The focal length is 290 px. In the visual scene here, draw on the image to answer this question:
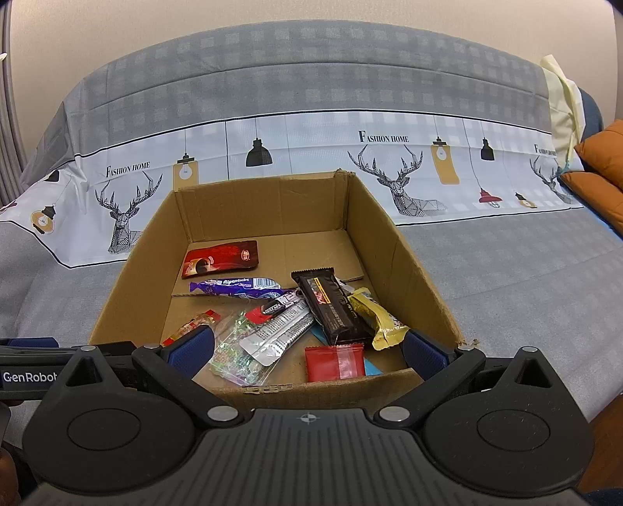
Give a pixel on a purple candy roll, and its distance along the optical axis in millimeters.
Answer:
[234, 287], 339 millimeters

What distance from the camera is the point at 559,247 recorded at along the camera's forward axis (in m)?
0.476

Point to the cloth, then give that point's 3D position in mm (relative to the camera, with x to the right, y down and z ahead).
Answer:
(525, 273), at (390, 21, 421)

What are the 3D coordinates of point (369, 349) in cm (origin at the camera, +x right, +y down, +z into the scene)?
(6.2, 9.1, 28.7)

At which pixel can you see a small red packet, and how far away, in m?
[335, 362], 0.267 m

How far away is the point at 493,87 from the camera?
63.3 cm

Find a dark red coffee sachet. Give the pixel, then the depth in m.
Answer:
(219,258), 0.422 m

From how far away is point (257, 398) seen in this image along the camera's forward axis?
16.1cm

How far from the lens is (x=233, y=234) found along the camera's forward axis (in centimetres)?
48.1

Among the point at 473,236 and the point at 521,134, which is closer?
the point at 473,236

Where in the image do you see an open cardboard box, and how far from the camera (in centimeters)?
[393,241], 30.1 centimeters

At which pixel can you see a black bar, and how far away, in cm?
[328,307], 31.4 cm

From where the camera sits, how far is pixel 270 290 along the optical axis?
347 millimetres

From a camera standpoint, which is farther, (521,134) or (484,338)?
(521,134)

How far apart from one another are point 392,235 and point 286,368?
0.177 m

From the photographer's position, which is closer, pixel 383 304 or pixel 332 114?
pixel 383 304

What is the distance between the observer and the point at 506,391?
0.056 metres

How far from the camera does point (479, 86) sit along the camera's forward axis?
2.070 ft

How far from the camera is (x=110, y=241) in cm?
53.6

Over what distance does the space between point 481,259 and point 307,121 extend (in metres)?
0.478

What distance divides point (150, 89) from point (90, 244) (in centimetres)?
40.0

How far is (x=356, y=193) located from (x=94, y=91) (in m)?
0.743

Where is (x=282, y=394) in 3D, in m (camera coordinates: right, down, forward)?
(-0.016, 0.080, 0.162)
